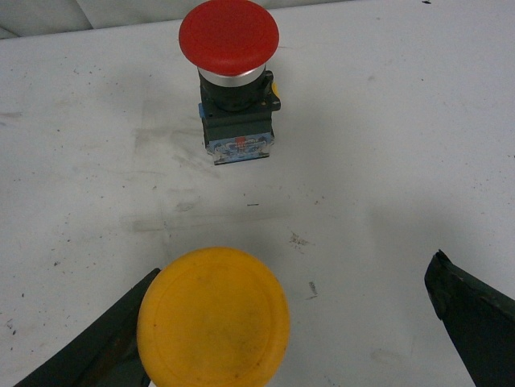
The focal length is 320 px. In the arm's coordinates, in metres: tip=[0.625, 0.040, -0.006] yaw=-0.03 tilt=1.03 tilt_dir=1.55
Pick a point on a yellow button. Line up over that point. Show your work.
Yellow button: pixel (213, 317)
Where the gripper would land: (274, 305)
Error right in the image ≈ -0.017 m
Error up in the image ≈ -0.018 m
Image right, in the arm's axes = (cos(yaw), sin(yaw)) = (cos(-0.03), sin(-0.03)) = (1.000, -0.030)
Image up, in the arm's axes = (-sin(yaw), cos(yaw)) = (0.030, 1.000)
Move = error right × image right + error up × image up = -0.017 × (1.000, -0.030) + (-0.018) × (0.030, 1.000) = (-0.018, -0.017) m
New position = tip + move = (0.625, 0.040) + (-0.018, -0.017) = (0.607, 0.023) m
Length of the move = √((-0.018)² + (-0.017)²) = 0.025 m
Lined up already (within 0.02 m)? 0.025 ≥ 0.02, so no
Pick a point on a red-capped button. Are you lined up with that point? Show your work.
Red-capped button: pixel (229, 36)
Where the gripper would land: (274, 305)
Error right in the image ≈ -0.019 m
Error up in the image ≈ 0.083 m
Image right, in the arm's axes = (cos(yaw), sin(yaw)) = (cos(-0.03), sin(-0.03)) = (1.000, -0.030)
Image up, in the arm's axes = (-sin(yaw), cos(yaw)) = (0.030, 1.000)
Move = error right × image right + error up × image up = -0.019 × (1.000, -0.030) + 0.083 × (0.030, 1.000) = (-0.017, 0.084) m
New position = tip + move = (0.625, 0.040) + (-0.017, 0.084) = (0.608, 0.124) m
Length of the move = √((-0.017)² + 0.084²) = 0.086 m
Lined up (within 0.02 m)? 0.086 ≥ 0.02, so no
